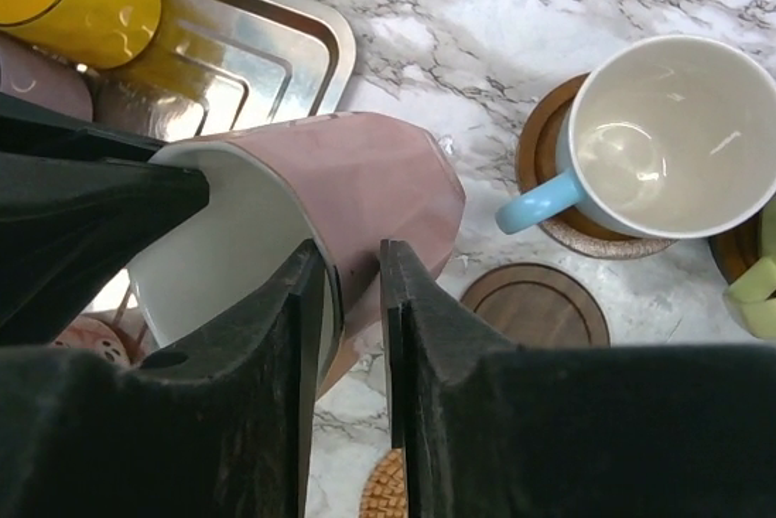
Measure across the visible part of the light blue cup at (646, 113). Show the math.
Physical size: about 7.9 cm
Opposite edges: (642, 236), (649, 39)
Size in the image = sqrt((649 - 642)^2 + (236 - 39)^2) = 197 px
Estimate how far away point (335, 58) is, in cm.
35.9
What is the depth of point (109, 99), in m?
0.392
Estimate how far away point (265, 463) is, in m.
0.068
